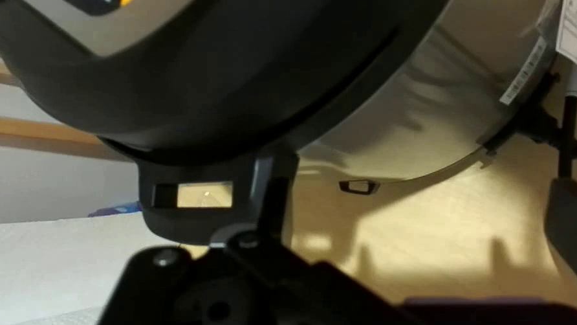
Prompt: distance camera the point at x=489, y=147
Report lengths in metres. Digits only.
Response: 0.300

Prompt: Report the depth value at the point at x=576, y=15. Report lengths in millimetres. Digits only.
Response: 246

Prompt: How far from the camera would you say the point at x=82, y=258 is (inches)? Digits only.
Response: 16.3

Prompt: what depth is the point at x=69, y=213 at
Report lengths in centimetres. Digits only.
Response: 118.3

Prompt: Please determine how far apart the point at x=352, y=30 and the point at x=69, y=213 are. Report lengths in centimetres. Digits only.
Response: 118.3

